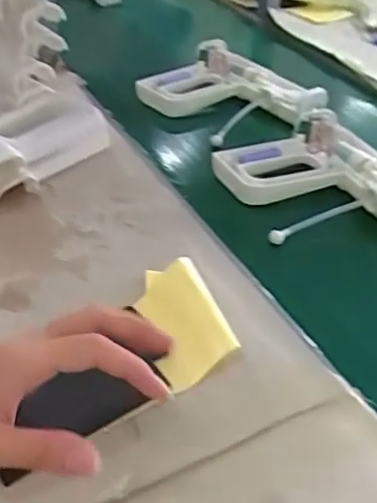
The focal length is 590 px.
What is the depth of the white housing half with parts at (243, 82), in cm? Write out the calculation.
Edge pixels: (135, 82), (327, 102)
Real size ~ 27.4 cm
Apparent size = sqrt((327 - 135)**2 + (102 - 82)**2) = 193 px
Depth = focal length * real size / apparent size = 590 * 27.4 / 193 = 83.8 cm
